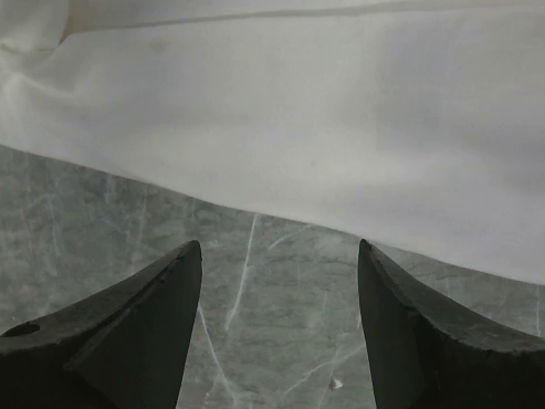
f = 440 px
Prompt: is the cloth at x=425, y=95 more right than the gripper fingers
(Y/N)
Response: Y

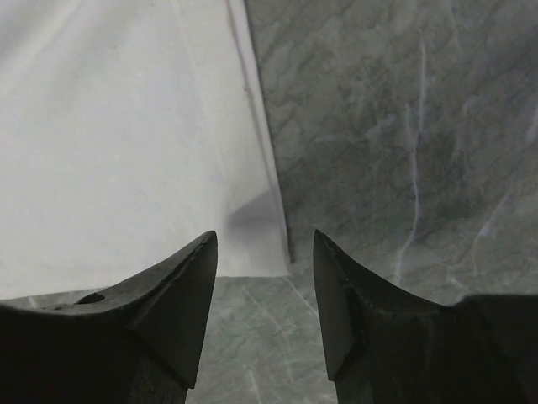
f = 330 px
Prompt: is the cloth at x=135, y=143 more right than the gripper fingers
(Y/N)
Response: N

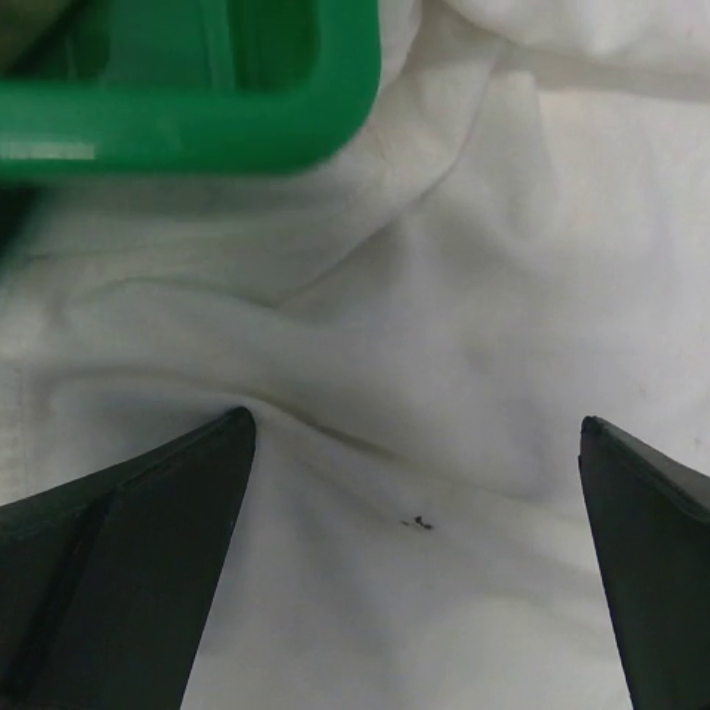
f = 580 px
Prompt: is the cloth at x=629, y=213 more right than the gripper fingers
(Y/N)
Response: Y

